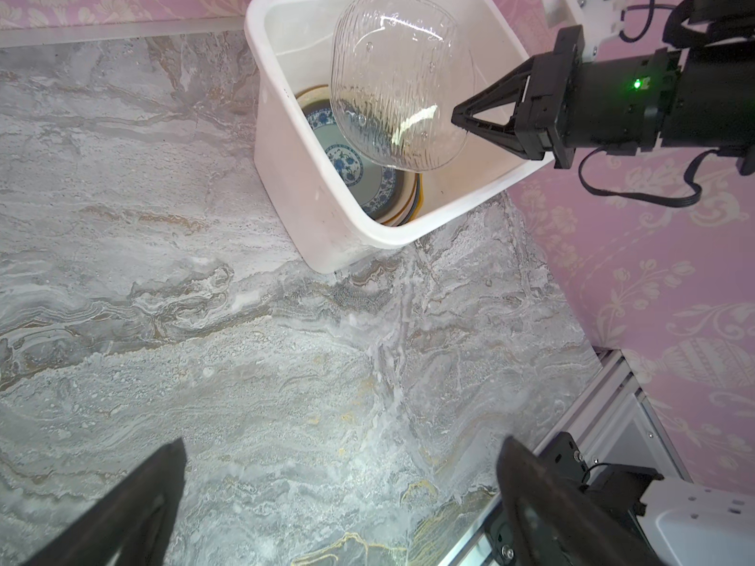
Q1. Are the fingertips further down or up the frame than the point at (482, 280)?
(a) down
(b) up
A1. (a) down

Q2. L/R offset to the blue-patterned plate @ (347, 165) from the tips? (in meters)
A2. right 0.013 meters

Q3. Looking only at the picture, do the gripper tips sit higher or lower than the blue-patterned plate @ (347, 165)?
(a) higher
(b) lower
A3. (b) lower

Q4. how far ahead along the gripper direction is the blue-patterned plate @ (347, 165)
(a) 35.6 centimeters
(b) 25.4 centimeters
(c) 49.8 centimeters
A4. (a) 35.6 centimeters

